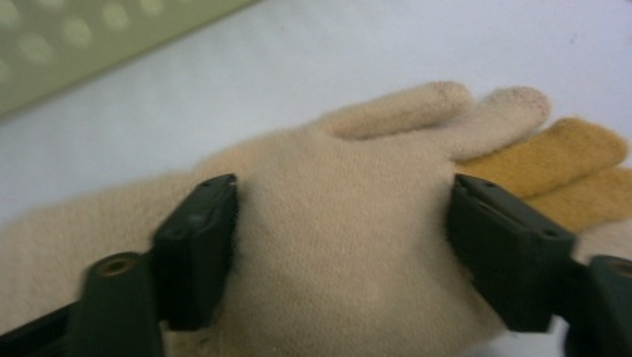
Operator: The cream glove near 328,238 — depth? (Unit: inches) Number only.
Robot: 3.5
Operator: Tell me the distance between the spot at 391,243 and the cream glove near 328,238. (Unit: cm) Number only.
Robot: 1.8
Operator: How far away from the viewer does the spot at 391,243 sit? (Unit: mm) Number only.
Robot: 91
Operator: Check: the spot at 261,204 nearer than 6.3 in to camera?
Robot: Yes
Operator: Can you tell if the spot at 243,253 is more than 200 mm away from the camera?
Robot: No
